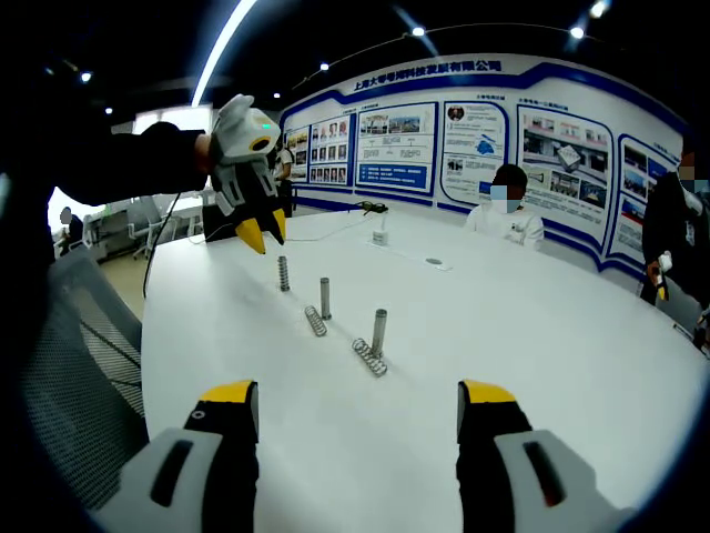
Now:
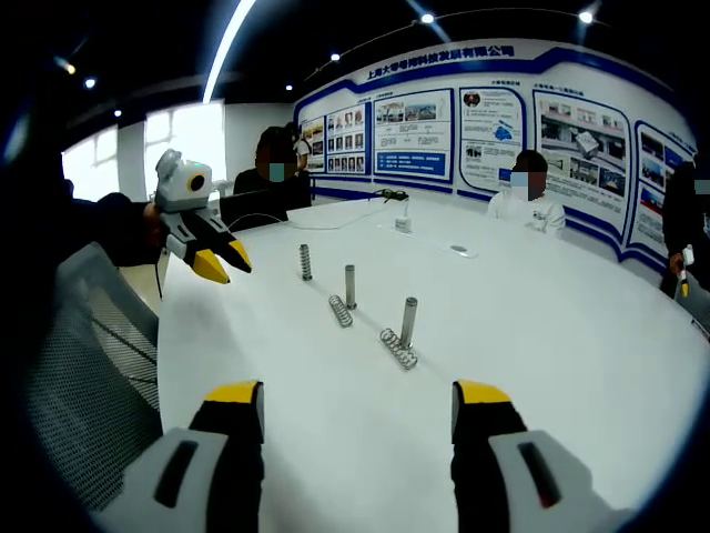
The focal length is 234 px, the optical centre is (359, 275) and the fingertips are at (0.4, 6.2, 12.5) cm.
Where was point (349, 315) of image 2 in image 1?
[324, 325]
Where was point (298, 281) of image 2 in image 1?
[277, 292]
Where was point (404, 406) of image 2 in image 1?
[375, 411]
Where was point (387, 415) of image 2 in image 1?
[359, 419]
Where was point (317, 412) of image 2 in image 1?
[294, 415]
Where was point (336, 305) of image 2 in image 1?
[311, 316]
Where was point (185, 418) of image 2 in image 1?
[179, 418]
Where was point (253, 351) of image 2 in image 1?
[233, 357]
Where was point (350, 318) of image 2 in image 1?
[324, 328]
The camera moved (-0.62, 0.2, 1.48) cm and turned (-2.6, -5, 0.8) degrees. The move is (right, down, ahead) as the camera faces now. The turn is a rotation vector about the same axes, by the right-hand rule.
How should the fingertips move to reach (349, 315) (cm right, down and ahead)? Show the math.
In image 1: (324, 325)
Lens distortion: small
Without the rotation = (324, 325) rotated by (2.6, 5, -0.8) degrees = (345, 314)
Parallax in x = 345 − 349 = -4 px, too small to triangulate
Depth by eye ≈ 27.2 cm
Right of the camera ≈ -1.1 cm
Down from the camera ≈ 4.8 cm
Offset = (right, down, depth) − fingertips = (-1.1, 4.8, 27.2) − (0.4, 6.2, 12.5) = (-1.5, -1.4, 14.7) cm
Is that point where the fingertips would close? no
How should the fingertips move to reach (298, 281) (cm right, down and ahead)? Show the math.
In image 1: (277, 292)
Lens distortion: small
Without the rotation = (277, 292) rotated by (2.6, 5, -0.8) degrees = (300, 282)
Parallax in x = 300 − 298 = 2 px, too small to triangulate
Depth by eye ≈ 36.8 cm
Right of the camera = (x − centre x) × depth / focal length = (298 − 359) × 36.8 / 234 = -9.6 cm
Down from the camera = (y − centre y) × depth / focal length = (281 − 275) × 36.8 / 234 = 0.9 cm
Offset = (right, down, depth) − fingertips = (-9.6, 0.9, 36.8) − (0.4, 6.2, 12.5) = (-10.0, -5.3, 24.3) cm
Is that point where the fingertips would close? no
